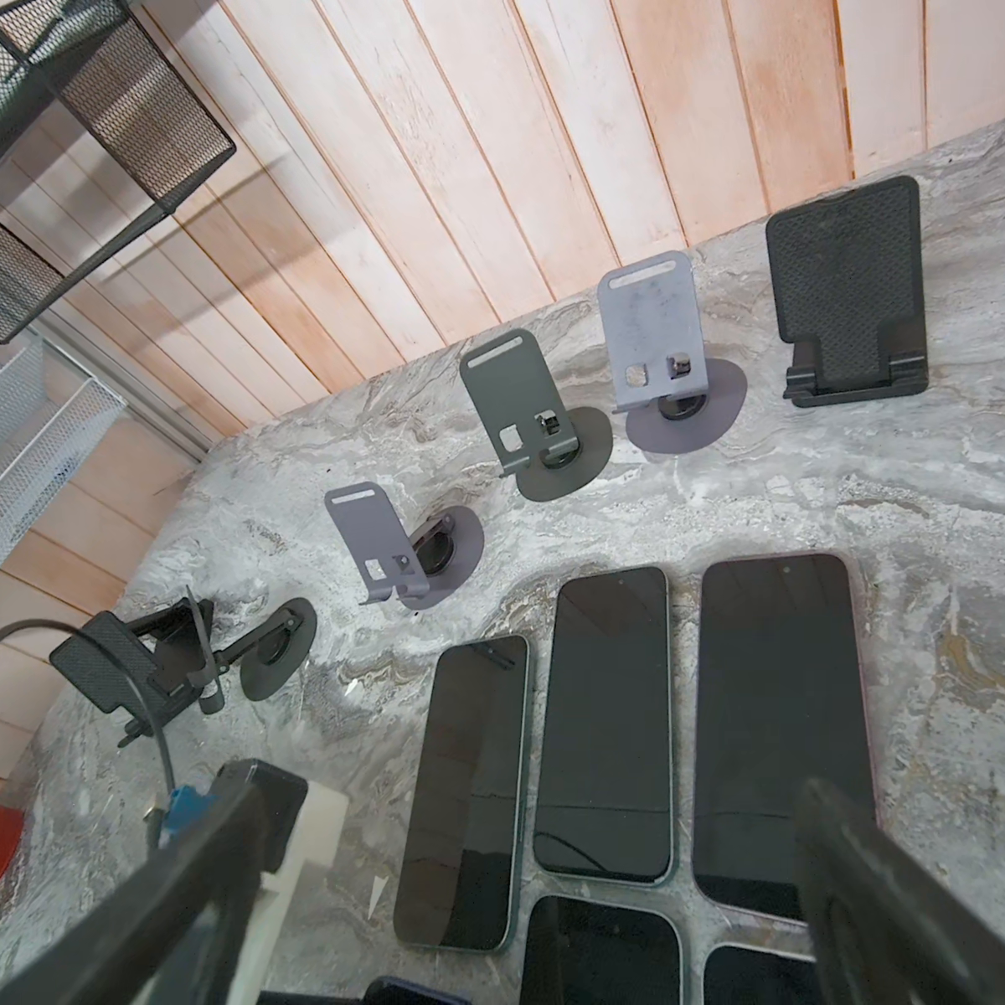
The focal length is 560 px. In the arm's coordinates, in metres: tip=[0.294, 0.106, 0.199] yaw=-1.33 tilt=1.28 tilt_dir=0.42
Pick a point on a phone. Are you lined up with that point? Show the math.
Phone: pixel (600, 832)
Going straight down, the gripper lands at: (782, 961)
Offset right in the image: about -0.070 m
Offset up in the image: about 0.050 m
Image right, in the arm's axes = (cos(yaw), sin(yaw)) = (cos(-1.33), sin(-1.33)) = (0.238, -0.971)
Image up, in the arm's axes = (-sin(yaw), cos(yaw)) = (0.971, 0.238)
Move = offset right * image right + offset up * image up = -0.070 * (0.238, -0.971) + 0.050 * (0.971, 0.238) = (0.032, 0.080) m
Target = tip + move = (0.294, 0.106) + (0.032, 0.080) = (0.326, 0.186) m
Distance to move = sqrt(0.032^2 + 0.080^2) = 0.086 m
Lined up (within 0.02 m)? 0.086 >= 0.02, so no
